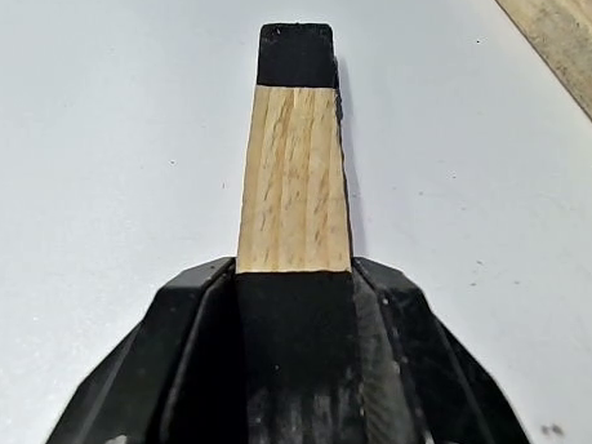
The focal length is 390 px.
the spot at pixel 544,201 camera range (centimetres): 12
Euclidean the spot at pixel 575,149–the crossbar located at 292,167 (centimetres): 10
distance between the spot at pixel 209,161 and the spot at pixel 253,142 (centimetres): 2
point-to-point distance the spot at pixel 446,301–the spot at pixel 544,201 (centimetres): 5
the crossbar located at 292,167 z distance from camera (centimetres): 11
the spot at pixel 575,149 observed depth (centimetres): 13
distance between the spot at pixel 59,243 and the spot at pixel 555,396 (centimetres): 13
